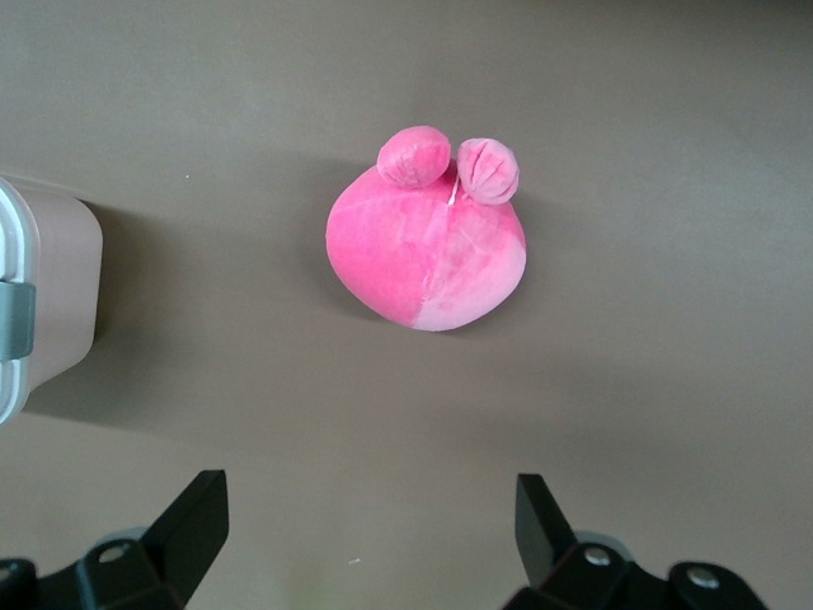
For a two-finger grasp, how wide is the toy in inches? Return JSON.
Answer:
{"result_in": 7.1}
Find the depth of the lid. I need it in inches. Return JSON.
Answer:
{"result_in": 14.9}
Distance between the lid at (18, 234) and the toy at (424, 240) please
I need it in inches. Return JSON.
Answer:
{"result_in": 12.5}
The toy is how far from the camera in inches? Return JSON.
Answer:
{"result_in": 15.8}
